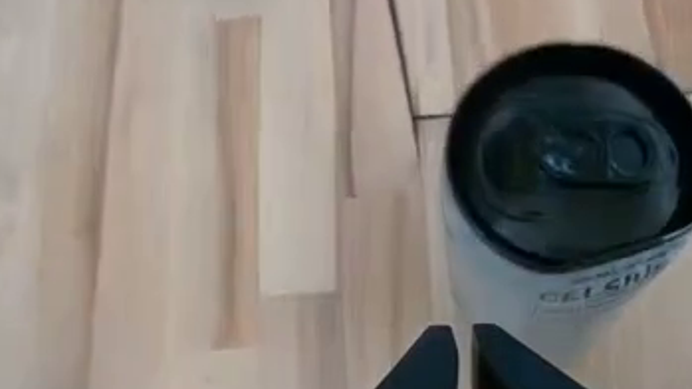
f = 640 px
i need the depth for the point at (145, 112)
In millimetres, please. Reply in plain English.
The camera sees the point at (145, 112) at a depth of 401 mm.
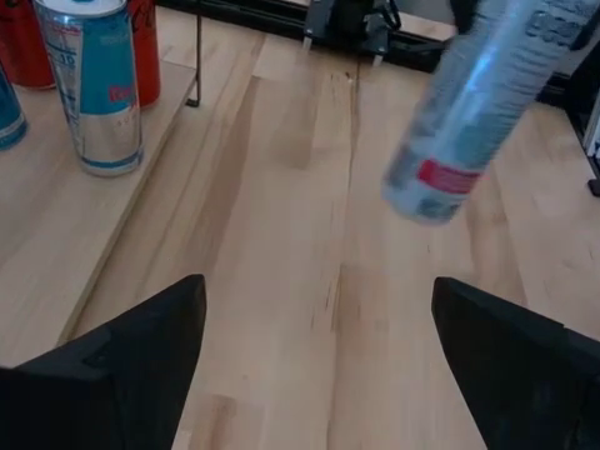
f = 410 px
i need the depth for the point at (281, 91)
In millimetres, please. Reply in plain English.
The camera sees the point at (281, 91) at a depth of 519 mm.
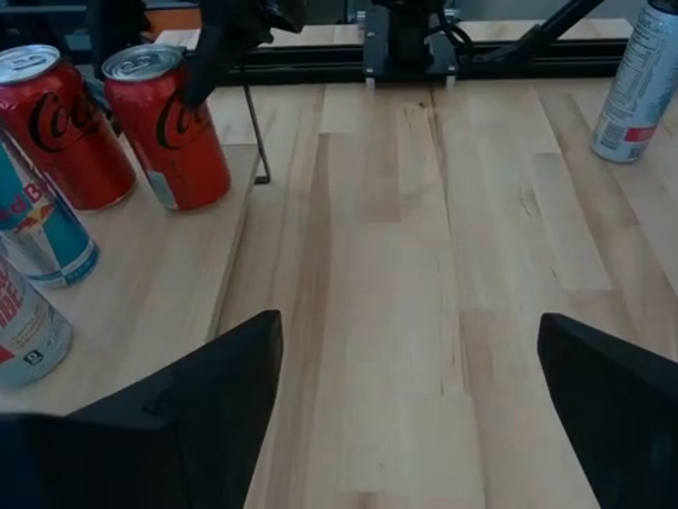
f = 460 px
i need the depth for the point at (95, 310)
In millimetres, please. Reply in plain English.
The camera sees the point at (95, 310) at a depth of 350 mm.
